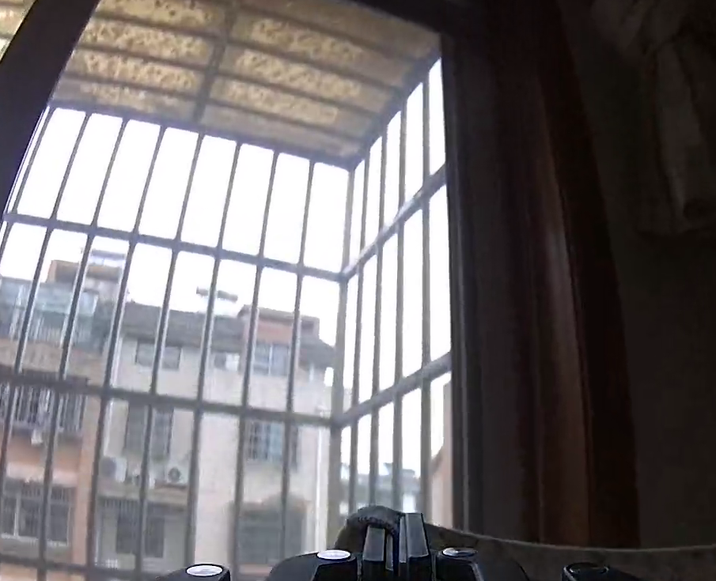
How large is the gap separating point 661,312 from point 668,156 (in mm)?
252

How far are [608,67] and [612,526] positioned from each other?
79.7cm

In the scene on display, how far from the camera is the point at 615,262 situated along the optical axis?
81.2 centimetres

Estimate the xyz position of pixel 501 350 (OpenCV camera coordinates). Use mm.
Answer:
(203, 83, 819)

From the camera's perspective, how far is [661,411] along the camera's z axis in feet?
2.434

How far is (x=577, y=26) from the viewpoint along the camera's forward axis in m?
0.990

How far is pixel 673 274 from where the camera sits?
2.801 ft

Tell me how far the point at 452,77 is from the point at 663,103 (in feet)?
1.195

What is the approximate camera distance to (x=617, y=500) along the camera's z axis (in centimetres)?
65.1

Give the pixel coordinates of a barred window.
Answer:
(193, 317)

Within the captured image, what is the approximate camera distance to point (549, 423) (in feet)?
2.423

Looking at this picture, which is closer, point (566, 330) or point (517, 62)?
point (566, 330)

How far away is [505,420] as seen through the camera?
77.4cm

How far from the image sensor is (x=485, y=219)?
0.904m

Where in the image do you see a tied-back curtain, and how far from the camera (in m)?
[668, 103], 0.851 m

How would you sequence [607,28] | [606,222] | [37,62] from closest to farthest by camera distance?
[37,62] < [606,222] < [607,28]

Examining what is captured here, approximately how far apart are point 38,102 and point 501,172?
2.310 feet

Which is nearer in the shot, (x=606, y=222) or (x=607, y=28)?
(x=606, y=222)

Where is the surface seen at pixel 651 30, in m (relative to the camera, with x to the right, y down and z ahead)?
(0.490, -0.472, 0.871)
